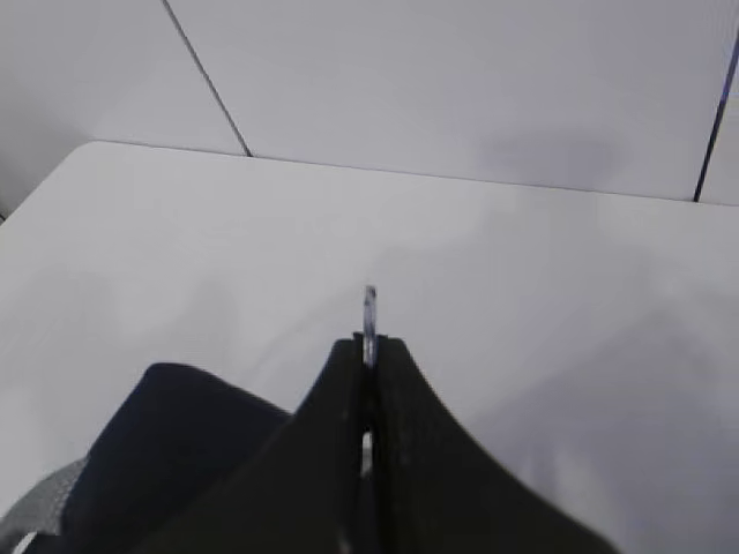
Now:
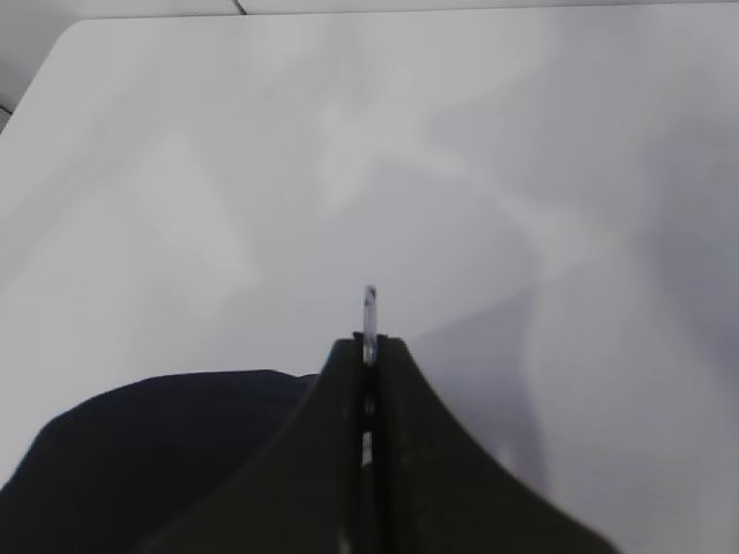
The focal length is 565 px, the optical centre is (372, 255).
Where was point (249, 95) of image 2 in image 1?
[246, 225]
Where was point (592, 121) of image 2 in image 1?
[558, 285]
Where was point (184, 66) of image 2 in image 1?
[187, 193]
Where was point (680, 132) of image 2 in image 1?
[636, 303]
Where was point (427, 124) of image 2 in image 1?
[409, 269]
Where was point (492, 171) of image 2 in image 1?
[466, 319]
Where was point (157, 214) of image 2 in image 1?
[137, 327]
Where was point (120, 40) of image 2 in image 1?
[130, 164]
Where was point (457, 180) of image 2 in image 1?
[433, 324]
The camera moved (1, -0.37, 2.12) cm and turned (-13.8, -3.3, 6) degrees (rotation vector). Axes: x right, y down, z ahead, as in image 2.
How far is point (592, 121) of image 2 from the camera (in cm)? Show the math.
In image 1: (558, 285)
Lens distortion: small
Without the rotation = (558, 285) rotated by (13.8, 3.3, -6) degrees = (594, 125)
Disparity in y = 125 − 121 = 4 px, too small to triangulate
Depth ≈ 37.4 cm
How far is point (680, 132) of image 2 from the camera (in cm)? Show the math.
In image 1: (636, 303)
Lens distortion: small
Without the rotation = (636, 303) rotated by (13.8, 3.3, -6) degrees = (678, 135)
Disparity in y = 135 − 132 = 3 px, too small to triangulate
Depth ≈ 34.8 cm
